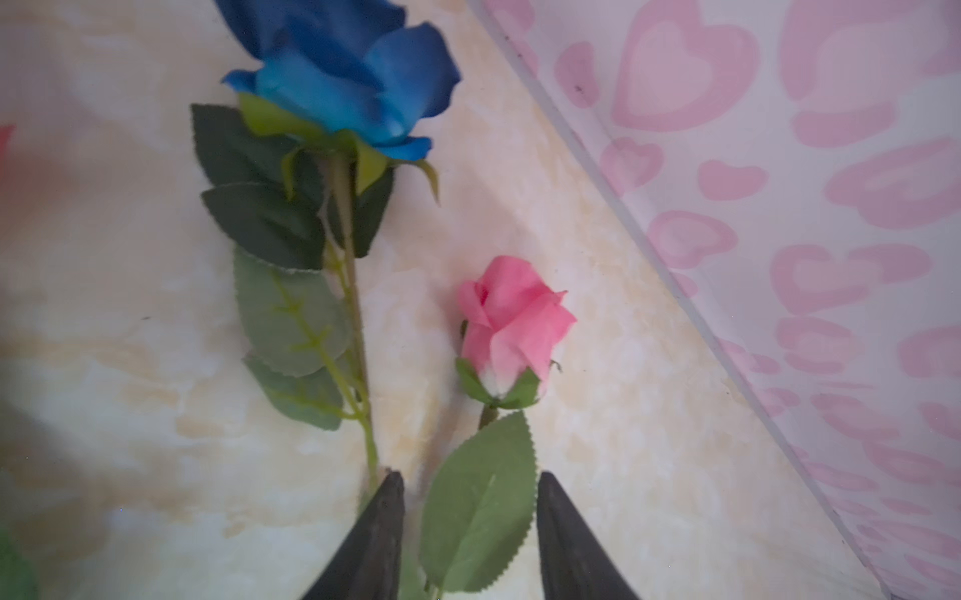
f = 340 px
With 5.2 in more along my pointing direction, would I still be short of the dark blue rose?
Answer:
No
Which way is the pink rosebud from the fingertips, left or right, and how far?
Answer:
Right 0.7 in
Which way, and how far, should the hand shift sideways to be centered on the dark blue rose?
Answer:
Left 1.5 in
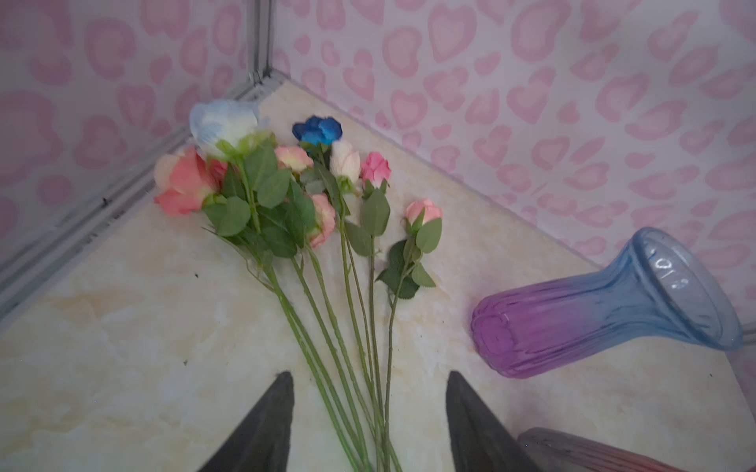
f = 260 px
With 6 in more along my pointing direction, would I still be short of the dark blue bloom at 316,130?
Answer:
Yes
Which way is the dark blue bloom at 316,130 from the fingertips, left or right, and how far?
Answer:
Left 3.1 in
Which way, and how far, should the hand shift sideways to be centered on the small pink bud?
Answer:
Right 3.6 in
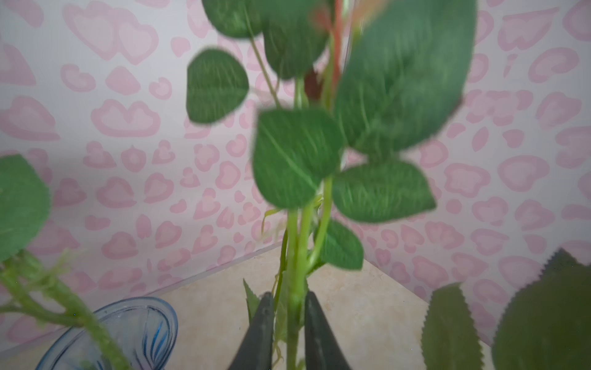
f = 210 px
With 3 in more along my pointing direction, would I still be short of the blue-to-purple vase at 134,330?
Answer:
No
Which way is the blue-to-purple vase at 134,330 from the fingertips, left or right, and how far?
Answer:
Left 6.0 in
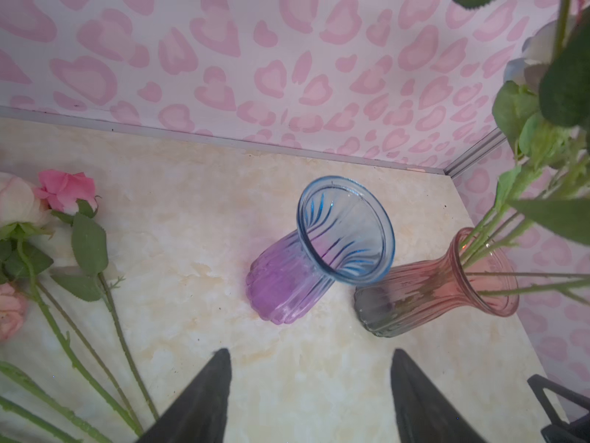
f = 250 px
With 11 in more along my pointing direction, would I still be short of the loose blooms?
Answer:
No
Which way is the loose blooms from the fingertips, left or right, and how far?
Answer:
Left 11.5 in
